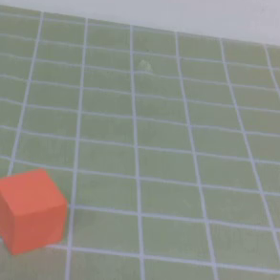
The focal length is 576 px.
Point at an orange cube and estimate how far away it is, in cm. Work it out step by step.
Pixel: (29, 210)
Edges: (19, 173), (39, 247)
Apparent size = sqrt((39 - 19)^2 + (247 - 173)^2) = 77 px
Actual size: about 4.9 cm
Distance = focal length * actual size / apparent size = 576 * 4.9 / 77 = 36.7 cm
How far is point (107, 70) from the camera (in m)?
0.551
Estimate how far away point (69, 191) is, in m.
0.415
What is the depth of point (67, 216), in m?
0.394
